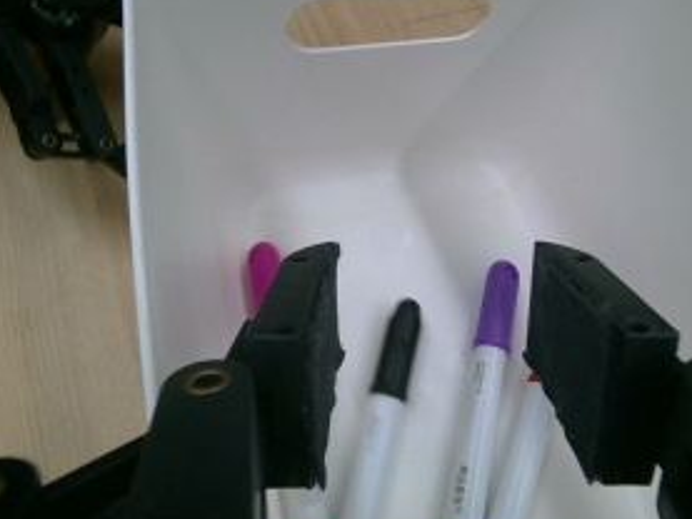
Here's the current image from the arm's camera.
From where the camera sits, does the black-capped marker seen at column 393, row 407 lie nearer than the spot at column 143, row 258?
No
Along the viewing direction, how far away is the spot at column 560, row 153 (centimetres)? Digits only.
25.6
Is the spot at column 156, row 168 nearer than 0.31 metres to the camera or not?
Yes
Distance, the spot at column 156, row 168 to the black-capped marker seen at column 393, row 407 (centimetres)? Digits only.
14.6
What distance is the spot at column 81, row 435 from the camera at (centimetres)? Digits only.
23.6
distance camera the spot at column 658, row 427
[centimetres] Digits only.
7.1
